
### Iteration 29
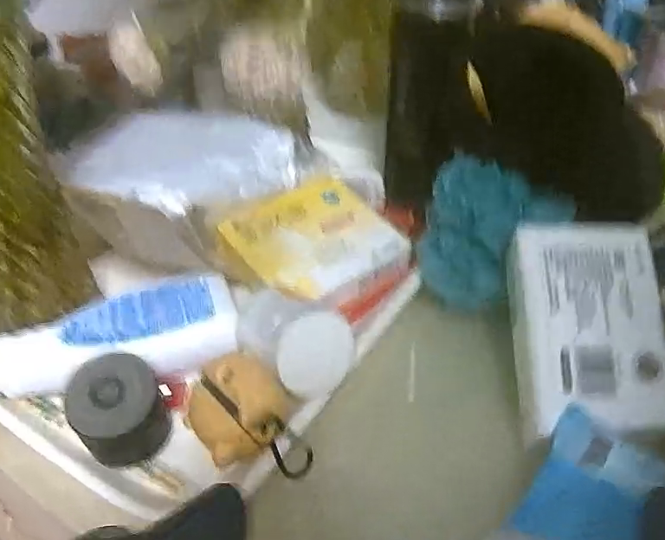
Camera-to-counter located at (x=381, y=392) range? From the look of it, the counter located at (x=381, y=392) is 39 cm from the camera.
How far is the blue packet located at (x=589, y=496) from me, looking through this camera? The blue packet located at (x=589, y=496) is at a depth of 28 cm.
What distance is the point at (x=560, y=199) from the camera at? The camera is separated from the point at (x=560, y=199) by 44 cm.

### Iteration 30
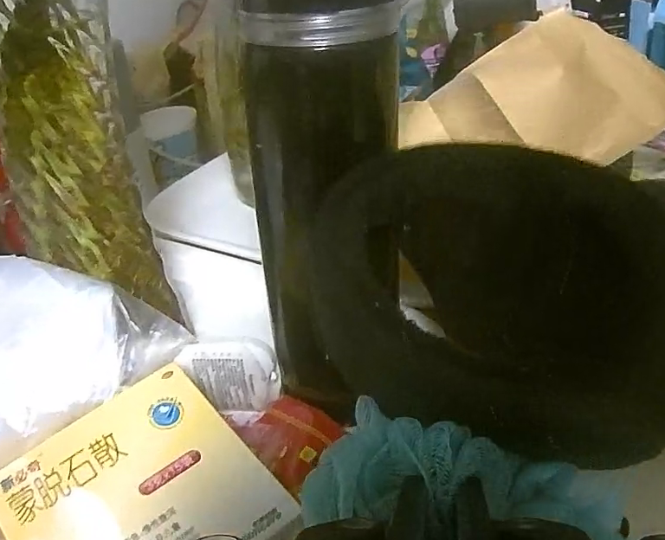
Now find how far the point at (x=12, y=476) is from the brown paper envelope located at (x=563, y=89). Straight-line distance, the brown paper envelope located at (x=563, y=89) to the point at (x=12, y=476): 35 cm.

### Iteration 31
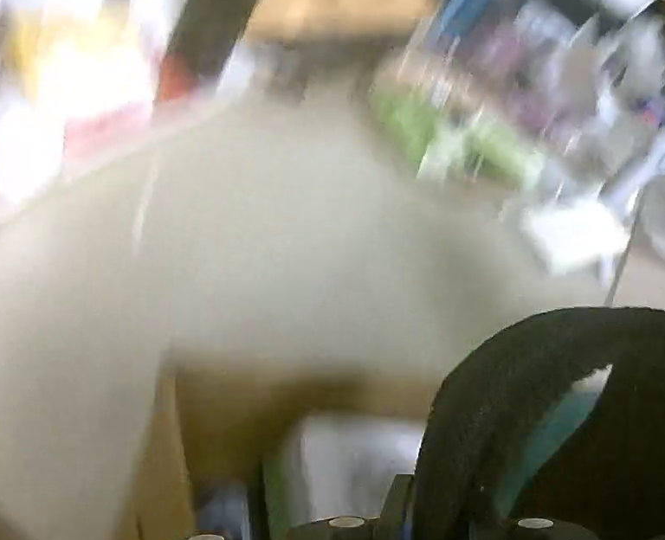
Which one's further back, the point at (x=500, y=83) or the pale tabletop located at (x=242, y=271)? Comparing the pale tabletop located at (x=242, y=271) and the point at (x=500, y=83), the more distant object is the point at (x=500, y=83).
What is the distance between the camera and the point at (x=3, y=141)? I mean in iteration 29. The point at (x=3, y=141) sits 34 cm from the camera.
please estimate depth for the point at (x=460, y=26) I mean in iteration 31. Measured from the camera, the point at (x=460, y=26) is 86 cm away.
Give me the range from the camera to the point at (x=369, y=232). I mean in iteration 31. The point at (x=369, y=232) sits 54 cm from the camera.
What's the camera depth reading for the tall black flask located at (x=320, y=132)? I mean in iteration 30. The tall black flask located at (x=320, y=132) lies at roughly 24 cm from the camera.
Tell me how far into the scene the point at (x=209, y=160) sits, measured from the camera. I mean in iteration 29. From where the picture was taken, the point at (x=209, y=160) is about 47 cm away.
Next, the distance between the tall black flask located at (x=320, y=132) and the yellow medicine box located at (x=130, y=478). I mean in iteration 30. The segment joining the tall black flask located at (x=320, y=132) and the yellow medicine box located at (x=130, y=478) has a length of 15 cm.
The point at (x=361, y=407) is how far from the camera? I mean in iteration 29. The z-distance from the camera to the point at (x=361, y=407) is 38 cm.
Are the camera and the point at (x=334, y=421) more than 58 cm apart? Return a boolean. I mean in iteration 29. false
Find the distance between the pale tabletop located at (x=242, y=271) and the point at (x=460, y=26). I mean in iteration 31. Measured in 3D, the distance from the pale tabletop located at (x=242, y=271) to the point at (x=460, y=26) is 59 cm.
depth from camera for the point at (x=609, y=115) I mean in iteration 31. The point at (x=609, y=115) sits 80 cm from the camera.
